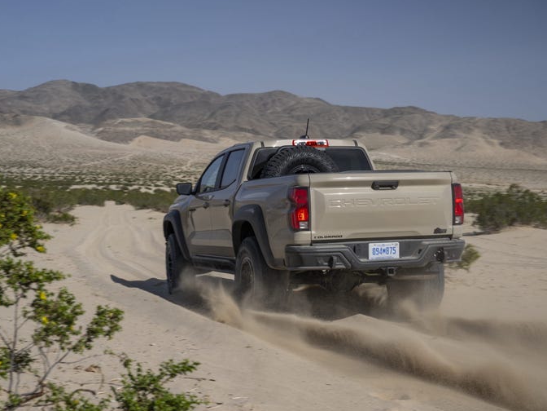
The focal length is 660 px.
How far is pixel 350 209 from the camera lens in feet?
19.7

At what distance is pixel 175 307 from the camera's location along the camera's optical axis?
25.3 ft

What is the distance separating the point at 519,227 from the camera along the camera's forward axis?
14.9m

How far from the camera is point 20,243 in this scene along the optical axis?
12.8 feet

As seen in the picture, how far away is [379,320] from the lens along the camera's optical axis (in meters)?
6.67

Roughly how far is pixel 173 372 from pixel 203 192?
5.22 metres

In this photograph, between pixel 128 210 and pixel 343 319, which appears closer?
pixel 343 319

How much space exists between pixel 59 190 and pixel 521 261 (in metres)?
25.5

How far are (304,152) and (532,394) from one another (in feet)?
11.9

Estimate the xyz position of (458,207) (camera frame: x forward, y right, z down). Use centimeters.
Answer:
(645, 183, 2)

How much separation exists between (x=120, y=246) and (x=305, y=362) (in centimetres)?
1005

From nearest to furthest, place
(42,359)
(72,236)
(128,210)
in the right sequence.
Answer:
(42,359), (72,236), (128,210)

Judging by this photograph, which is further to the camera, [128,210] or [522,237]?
[128,210]

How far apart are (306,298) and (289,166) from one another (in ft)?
5.20

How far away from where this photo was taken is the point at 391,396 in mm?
4446

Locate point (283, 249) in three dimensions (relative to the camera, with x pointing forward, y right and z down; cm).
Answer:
(608, 9, 40)

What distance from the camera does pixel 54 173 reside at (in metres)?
70.5

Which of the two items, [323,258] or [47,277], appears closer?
[47,277]

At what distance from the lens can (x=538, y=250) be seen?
12.1 metres

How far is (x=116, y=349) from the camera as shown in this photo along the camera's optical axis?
221 inches

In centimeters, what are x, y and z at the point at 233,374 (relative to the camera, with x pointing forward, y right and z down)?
(491, -30, 126)

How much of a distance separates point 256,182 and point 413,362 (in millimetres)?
2523

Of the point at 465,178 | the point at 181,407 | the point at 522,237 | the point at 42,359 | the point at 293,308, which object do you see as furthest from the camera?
the point at 465,178
